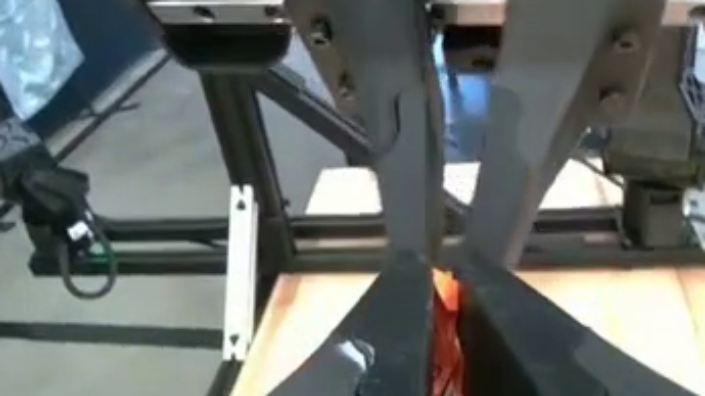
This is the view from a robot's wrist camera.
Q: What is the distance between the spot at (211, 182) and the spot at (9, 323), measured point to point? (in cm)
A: Approximately 80 cm.
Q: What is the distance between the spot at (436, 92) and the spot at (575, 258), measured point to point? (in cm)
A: Approximately 50 cm.
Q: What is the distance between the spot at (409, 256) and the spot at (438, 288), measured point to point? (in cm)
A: Approximately 1 cm.
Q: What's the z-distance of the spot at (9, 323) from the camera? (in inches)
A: Maybe 81 in.
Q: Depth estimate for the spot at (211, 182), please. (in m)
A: Its depth is about 2.49 m.
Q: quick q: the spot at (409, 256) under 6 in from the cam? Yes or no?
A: yes
